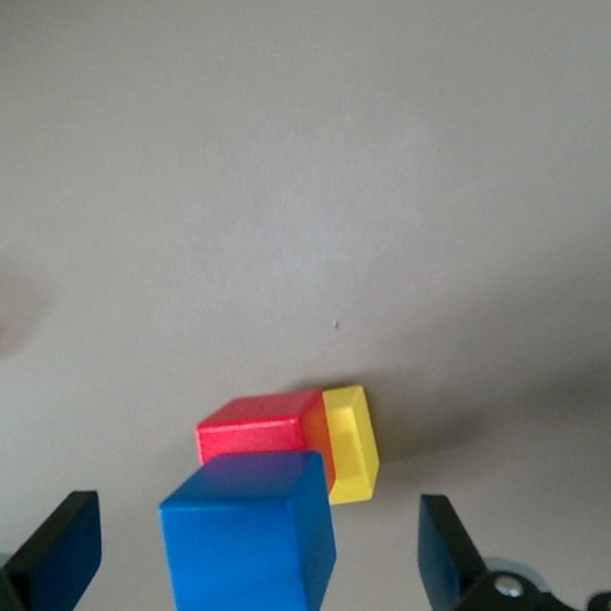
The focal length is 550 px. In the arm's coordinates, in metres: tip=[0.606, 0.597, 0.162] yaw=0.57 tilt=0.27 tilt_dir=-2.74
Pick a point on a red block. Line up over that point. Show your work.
Red block: pixel (280, 422)
Where the gripper would land: (286, 481)
Gap right in the image: about -0.015 m
Gap up in the image: about 0.008 m
Image right, in the arm's axes = (cos(yaw), sin(yaw)) = (cos(0.57), sin(0.57)) = (0.842, 0.540)
Image up, in the arm's axes = (-sin(yaw), cos(yaw)) = (-0.540, 0.842)
Move = gap right * image right + gap up * image up = -0.015 * (0.842, 0.540) + 0.008 * (-0.540, 0.842) = (-0.017, -0.001) m
New position = tip + move = (0.606, 0.597) + (-0.017, -0.001) = (0.589, 0.596) m
Distance to move = sqrt((-0.017)^2 + (-0.001)^2) = 0.017 m
Lined up to begin with (within 0.02 m)? 0.017 < 0.02, so yes
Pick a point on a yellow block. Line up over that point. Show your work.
Yellow block: pixel (356, 452)
Where the gripper would land: (286, 481)
Gap right in the image: about 0.009 m
Gap up in the image: about -0.020 m, after correcting for the viewing angle (in raw pixels, the point is above the landing spot)
Image right, in the arm's axes = (cos(yaw), sin(yaw)) = (cos(0.57), sin(0.57)) = (0.842, 0.540)
Image up, in the arm's axes = (-sin(yaw), cos(yaw)) = (-0.540, 0.842)
Move = gap right * image right + gap up * image up = 0.009 * (0.842, 0.540) + (-0.020) * (-0.540, 0.842) = (0.018, -0.012) m
New position = tip + move = (0.606, 0.597) + (0.018, -0.012) = (0.624, 0.585) m
Distance to move = sqrt(0.018^2 + (-0.012)^2) = 0.022 m
Lined up to begin with (within 0.02 m)? 0.022 >= 0.02, so no
